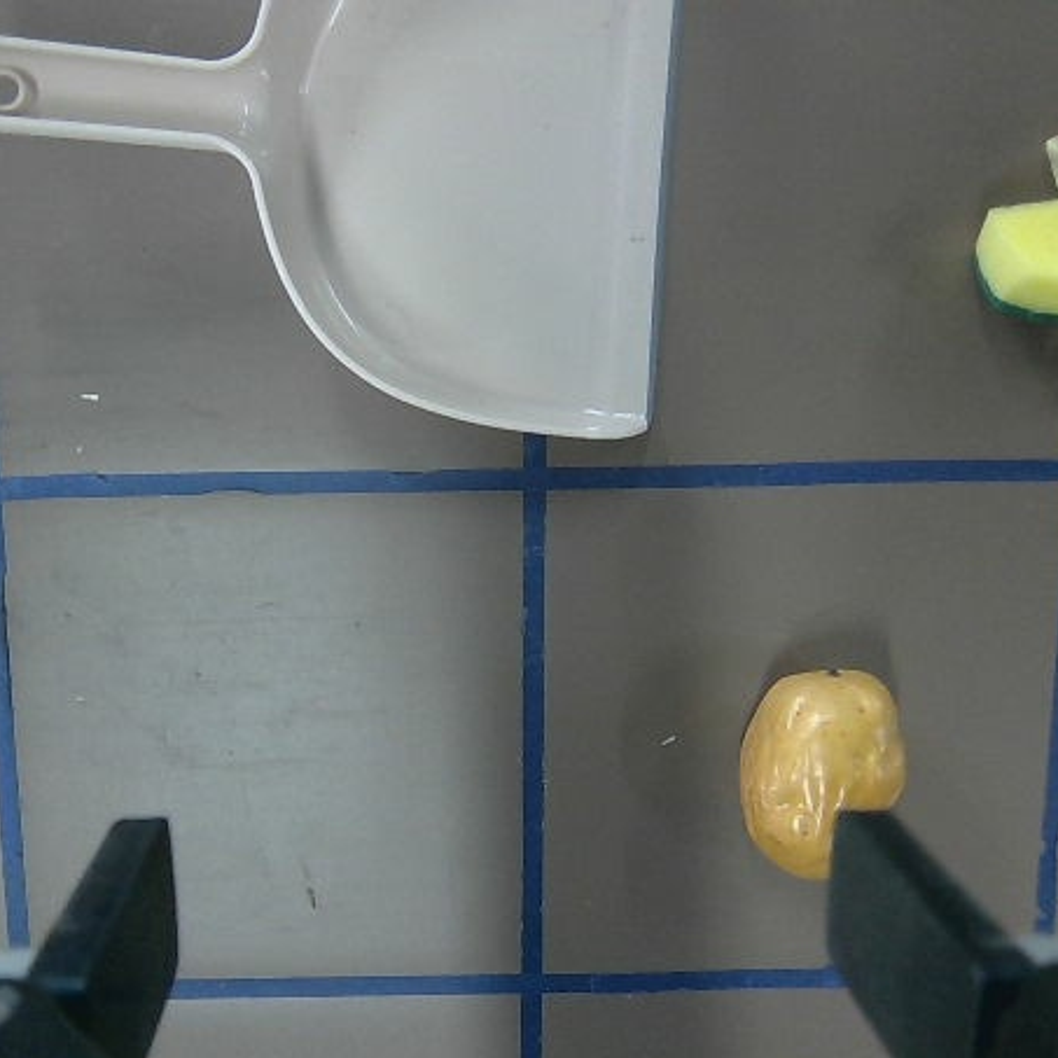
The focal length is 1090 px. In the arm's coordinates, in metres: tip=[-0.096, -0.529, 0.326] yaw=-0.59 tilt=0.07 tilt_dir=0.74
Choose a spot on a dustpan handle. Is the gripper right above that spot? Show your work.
Dustpan handle: at (33, 106)
Going straight down, the gripper lands at: (452, 546)
Offset right in the image ≈ -0.147 m
Offset up in the image ≈ 0.168 m
Image right, in the arm's axes = (cos(yaw), sin(yaw)) = (cos(-0.59), sin(-0.59)) = (0.831, -0.556)
Image up, in the arm's axes = (-sin(yaw), cos(yaw)) = (0.556, 0.831)
Move = offset right · image right + offset up · image up = -0.147 · (0.831, -0.556) + 0.168 · (0.556, 0.831) = (-0.029, 0.221) m
New position = tip + move = (-0.096, -0.529) + (-0.029, 0.221) = (-0.125, -0.308) m
Length of the move = √((-0.029)² + 0.221²) = 0.223 m
Lined up (within 0.02 m)? 0.223 ≥ 0.02, so no
